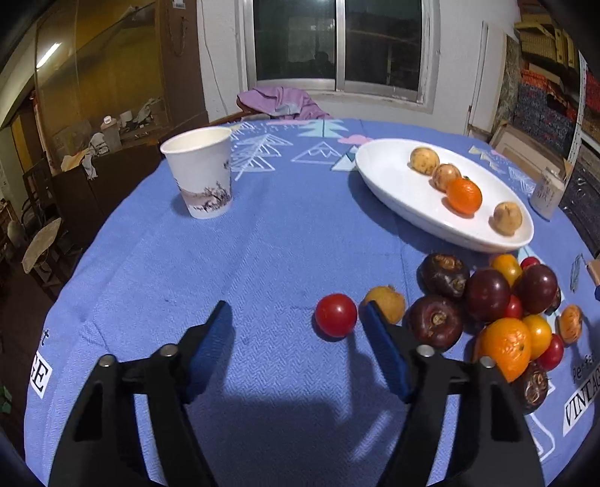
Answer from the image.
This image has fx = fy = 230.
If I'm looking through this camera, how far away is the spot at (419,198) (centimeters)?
about 24.3 cm
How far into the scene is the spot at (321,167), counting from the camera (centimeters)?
about 30.9 cm
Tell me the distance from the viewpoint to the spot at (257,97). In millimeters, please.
about 908 mm
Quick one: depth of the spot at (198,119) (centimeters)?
about 105.6 cm
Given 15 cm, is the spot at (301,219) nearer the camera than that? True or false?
false
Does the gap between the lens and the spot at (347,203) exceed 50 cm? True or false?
false
